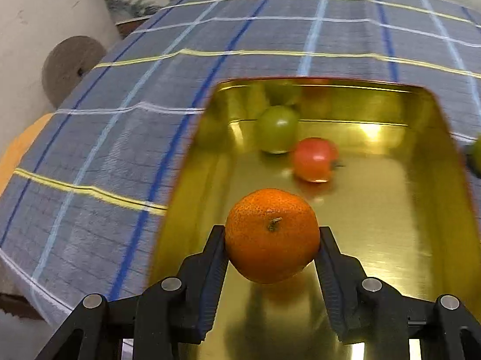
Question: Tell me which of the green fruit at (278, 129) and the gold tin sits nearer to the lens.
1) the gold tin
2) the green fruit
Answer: 1) the gold tin

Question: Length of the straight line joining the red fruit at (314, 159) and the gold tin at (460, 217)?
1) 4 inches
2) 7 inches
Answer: 1) 4 inches

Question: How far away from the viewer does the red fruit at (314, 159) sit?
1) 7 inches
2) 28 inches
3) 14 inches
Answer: 1) 7 inches

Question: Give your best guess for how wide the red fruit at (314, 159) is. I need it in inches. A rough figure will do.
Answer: 1 inch

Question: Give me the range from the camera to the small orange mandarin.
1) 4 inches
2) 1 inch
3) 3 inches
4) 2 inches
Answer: 1) 4 inches

